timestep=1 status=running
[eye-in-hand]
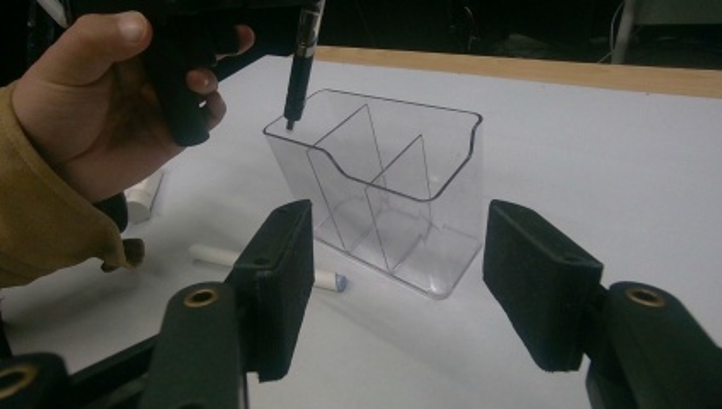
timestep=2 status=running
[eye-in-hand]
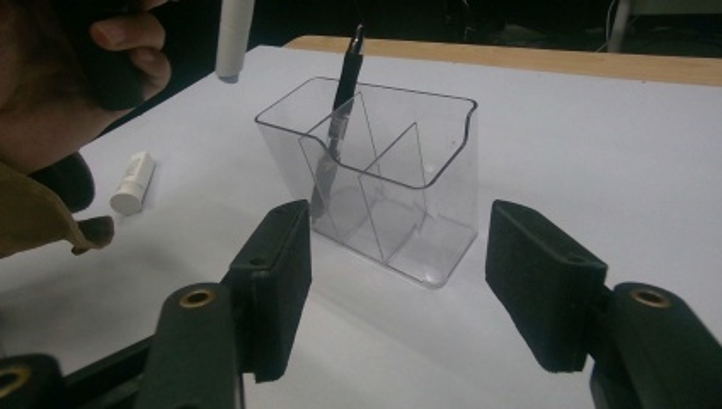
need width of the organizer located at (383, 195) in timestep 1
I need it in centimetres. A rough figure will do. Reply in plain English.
For the organizer located at (383, 195) in timestep 1, the width is 13 cm.
